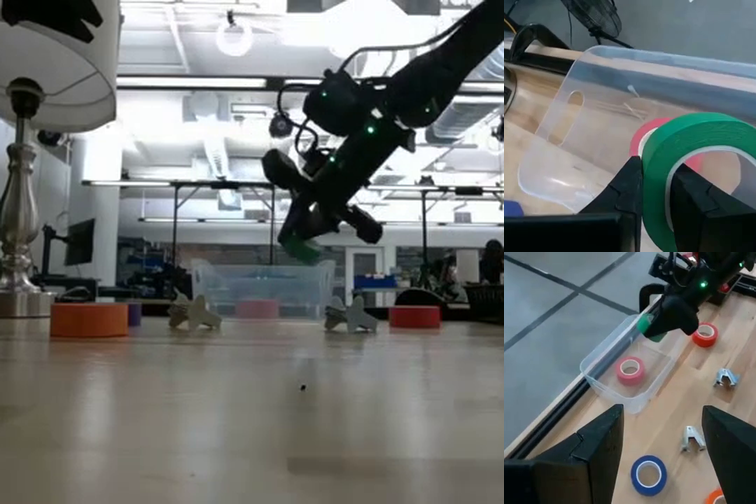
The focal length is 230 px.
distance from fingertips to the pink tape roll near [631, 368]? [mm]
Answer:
407 millimetres
